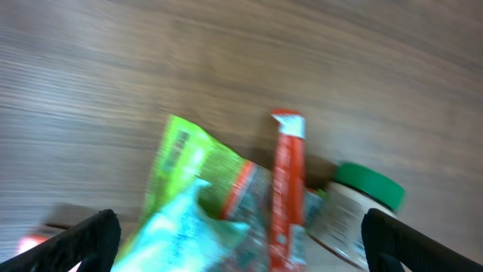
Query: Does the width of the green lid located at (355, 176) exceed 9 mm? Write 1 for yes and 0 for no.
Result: 1
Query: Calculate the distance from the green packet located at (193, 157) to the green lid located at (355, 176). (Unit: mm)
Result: approx. 153 mm
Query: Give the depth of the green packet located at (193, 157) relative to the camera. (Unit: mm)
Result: approx. 215 mm
